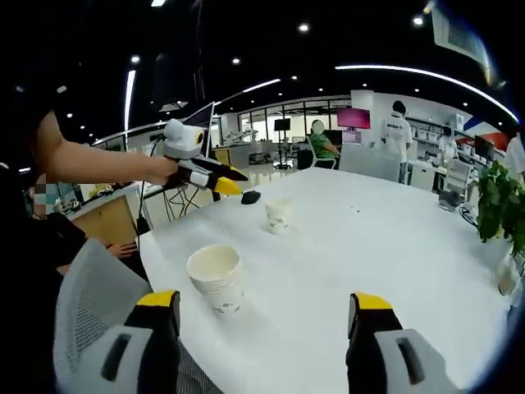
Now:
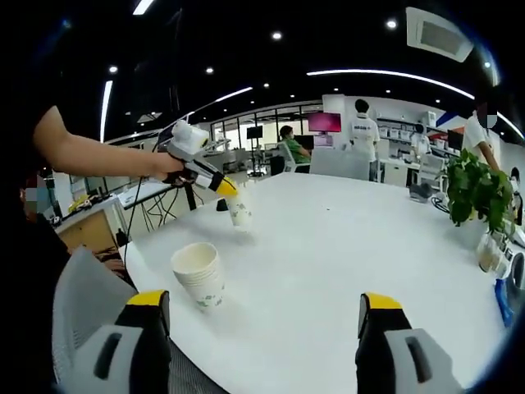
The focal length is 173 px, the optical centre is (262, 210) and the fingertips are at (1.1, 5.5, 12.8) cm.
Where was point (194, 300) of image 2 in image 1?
[211, 306]
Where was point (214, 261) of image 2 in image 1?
[235, 269]
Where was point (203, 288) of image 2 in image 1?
[220, 296]
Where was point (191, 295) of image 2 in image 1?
[207, 301]
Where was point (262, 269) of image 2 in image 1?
[286, 275]
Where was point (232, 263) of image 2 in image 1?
[254, 265]
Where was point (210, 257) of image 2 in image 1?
[230, 263]
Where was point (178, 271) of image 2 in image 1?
[194, 277]
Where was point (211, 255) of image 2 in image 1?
[231, 261]
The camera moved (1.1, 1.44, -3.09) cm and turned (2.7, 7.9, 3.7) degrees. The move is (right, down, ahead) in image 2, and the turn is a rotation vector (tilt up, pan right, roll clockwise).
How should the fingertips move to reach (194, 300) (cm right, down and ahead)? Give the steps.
In image 1: (211, 306)
Lens distortion: large, but it mostly cancels out here
Corrected for the turn = (211, 306) rotated by (-2.7, -7.9, -3.7) degrees = (189, 326)
Disparity in y = 326 - 300 = 26 px
Pixels from centre = 326 - 210 = 116 px
Depth = (focal length × move down - pixels from centre × move ahead) / disparity = (173 × 1.44 - 116 × (-3.09)) / 26 = (249.12 - (-358.44)) / 26 = 607.56 / 26 = 23.4 cm
Right of the camera ≈ -10.8 cm
Down from the camera ≈ 14.5 cm
Offset = (right, down, depth) - fingertips = (-10.8, 14.5, 23.4) - (1.1, 5.5, 12.8) = (-11.9, 9.0, 10.6) cm
Would the fingertips close on that exact spot? no
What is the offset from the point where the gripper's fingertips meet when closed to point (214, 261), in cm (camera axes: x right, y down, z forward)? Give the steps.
In image 1: (235, 269)
Lens distortion: small
Corrected for the turn = (235, 269) rotated by (-2.7, -7.9, -3.7) degrees = (214, 283)
Disparity in y = 283 - 261 = 22 px
Pixels from centre = 283 - 210 = 73 px
Depth = (focal length × move down - pixels from centre × move ahead) / disparity = (173 × 1.44 - 73 × (-3.09)) / 22 = (249.12 - (-225.57)) / 22 = 474.69 / 22 = 21.6 cm
Right of the camera ≈ -6.4 cm
Down from the camera ≈ 6.8 cm
Offset = (right, down, depth) - fingertips = (-6.4, 6.8, 21.6) - (1.1, 5.5, 12.8) = (-7.5, 1.3, 8.8) cm
Would the fingertips close on that exact spot? no
